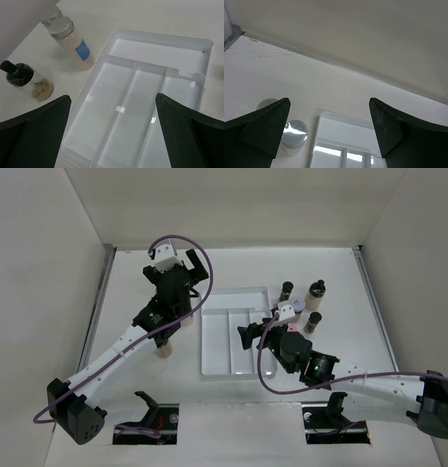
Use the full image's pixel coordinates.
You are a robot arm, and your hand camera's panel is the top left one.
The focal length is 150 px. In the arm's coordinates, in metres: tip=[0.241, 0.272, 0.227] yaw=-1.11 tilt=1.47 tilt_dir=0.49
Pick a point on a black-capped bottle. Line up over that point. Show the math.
Black-capped bottle: pixel (24, 78)
Going straight down, the gripper lands at: (140, 139)
Error right in the picture ≈ -0.250 m
Error up in the picture ≈ 0.130 m
Picture right, in the arm's axes = (cos(yaw), sin(yaw)) = (cos(-1.11), sin(-1.11)) = (0.445, -0.896)
Picture up, in the arm's axes = (-sin(yaw), cos(yaw)) = (0.896, 0.445)
Move = error right × picture right + error up × picture up = -0.250 × (0.445, -0.896) + 0.130 × (0.896, 0.445) = (0.005, 0.282) m
New position = tip + move = (0.241, 0.272) + (0.005, 0.282) = (0.246, 0.554) m
Length of the move = √(0.005² + 0.282²) = 0.282 m
Lined up already (within 0.02 m)? 0.282 ≥ 0.02, so no
